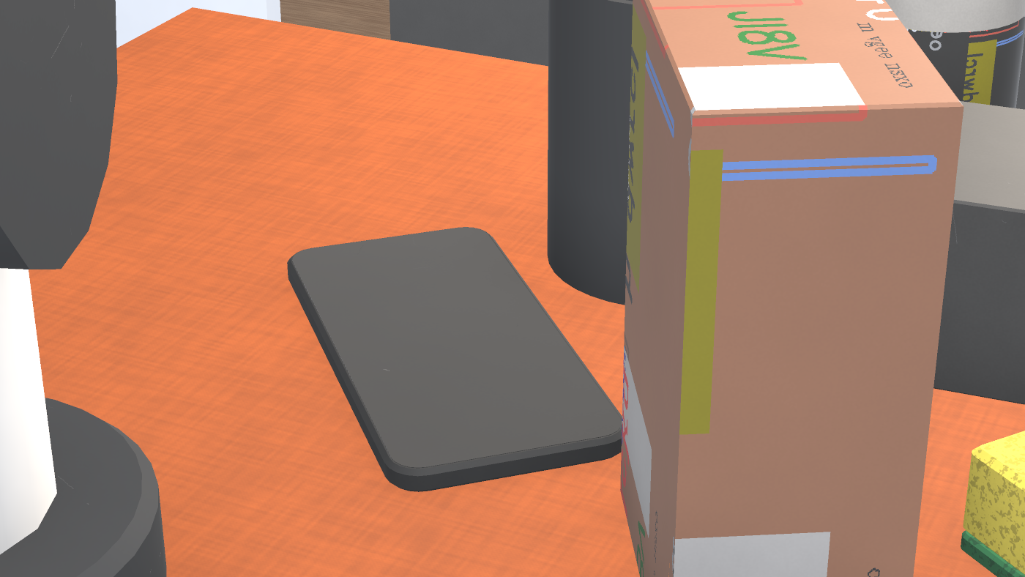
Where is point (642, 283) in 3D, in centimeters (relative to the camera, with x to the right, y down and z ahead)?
(3.4, -0.1, 52.3)

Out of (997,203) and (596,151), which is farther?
(596,151)

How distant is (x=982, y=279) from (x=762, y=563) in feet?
0.573

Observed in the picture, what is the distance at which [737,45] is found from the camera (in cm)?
46.7

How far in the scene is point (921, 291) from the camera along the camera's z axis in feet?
1.492

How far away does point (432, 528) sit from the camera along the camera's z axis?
1.885 feet

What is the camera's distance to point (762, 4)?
0.493m

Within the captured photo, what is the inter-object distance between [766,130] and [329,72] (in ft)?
1.609

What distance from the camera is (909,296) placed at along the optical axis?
45.5 cm

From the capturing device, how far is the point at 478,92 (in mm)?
878

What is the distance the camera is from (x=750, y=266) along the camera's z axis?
0.448 meters

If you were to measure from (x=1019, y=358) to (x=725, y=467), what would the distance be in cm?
19.2

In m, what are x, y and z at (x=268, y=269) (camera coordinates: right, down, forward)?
(-0.089, -0.007, 0.723)

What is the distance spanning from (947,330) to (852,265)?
0.194 m

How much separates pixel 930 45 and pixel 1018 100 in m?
0.373

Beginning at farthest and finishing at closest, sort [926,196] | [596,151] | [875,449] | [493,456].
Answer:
[596,151] → [493,456] → [875,449] → [926,196]

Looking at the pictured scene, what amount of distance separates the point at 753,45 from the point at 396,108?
0.410m

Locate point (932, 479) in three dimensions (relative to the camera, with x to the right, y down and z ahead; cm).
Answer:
(12.6, 5.7, 59.6)

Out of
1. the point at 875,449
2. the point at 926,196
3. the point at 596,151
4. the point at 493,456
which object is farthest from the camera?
the point at 596,151

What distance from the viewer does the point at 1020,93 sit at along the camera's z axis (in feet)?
3.431

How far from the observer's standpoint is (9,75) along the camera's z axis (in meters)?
0.432

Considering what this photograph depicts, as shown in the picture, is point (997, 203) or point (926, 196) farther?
point (997, 203)
